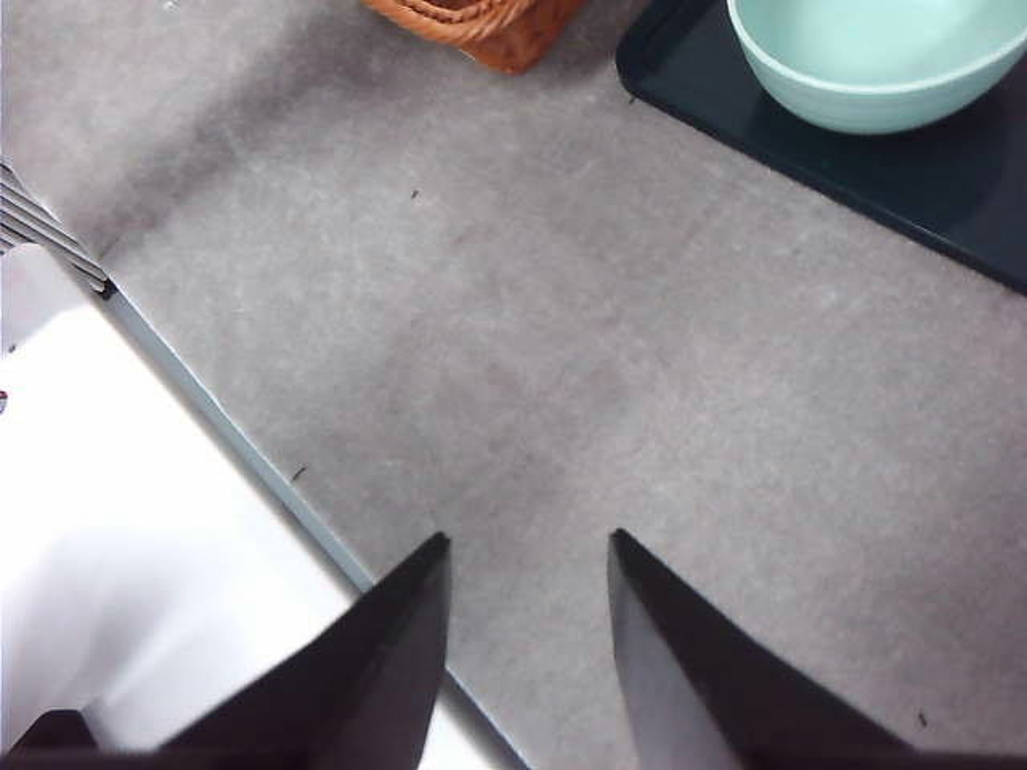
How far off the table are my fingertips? 0.169 m
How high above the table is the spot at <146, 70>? 0.000 m
